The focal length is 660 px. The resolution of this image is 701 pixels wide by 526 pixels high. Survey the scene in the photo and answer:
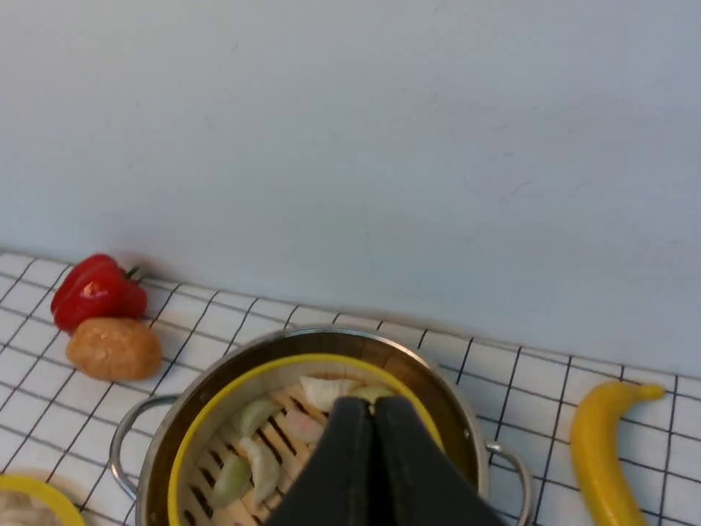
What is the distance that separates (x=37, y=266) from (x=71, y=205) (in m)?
0.163

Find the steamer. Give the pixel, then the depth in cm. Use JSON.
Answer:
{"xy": [210, 428], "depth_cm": 56.3}

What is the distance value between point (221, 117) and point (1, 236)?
426 mm

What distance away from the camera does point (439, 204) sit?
53.6 cm

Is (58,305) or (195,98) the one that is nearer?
(195,98)

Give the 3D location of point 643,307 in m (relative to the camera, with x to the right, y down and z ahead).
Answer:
(0.250, 0.038, 0.567)

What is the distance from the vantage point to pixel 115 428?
25.81 inches

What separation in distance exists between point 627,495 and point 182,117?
47.0 centimetres

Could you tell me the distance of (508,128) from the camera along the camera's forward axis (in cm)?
46.1

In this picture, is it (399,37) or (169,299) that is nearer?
(399,37)

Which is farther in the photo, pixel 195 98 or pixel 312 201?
pixel 312 201

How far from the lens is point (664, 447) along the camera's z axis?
58.5 centimetres

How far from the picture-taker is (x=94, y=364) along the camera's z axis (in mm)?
657

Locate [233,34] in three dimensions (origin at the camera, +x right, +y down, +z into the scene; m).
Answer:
(-0.082, -0.159, 0.467)

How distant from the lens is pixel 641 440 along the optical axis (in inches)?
23.32

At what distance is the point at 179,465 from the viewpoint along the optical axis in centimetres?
52.6

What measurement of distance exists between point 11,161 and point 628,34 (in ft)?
1.881

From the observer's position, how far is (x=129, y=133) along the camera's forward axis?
579mm
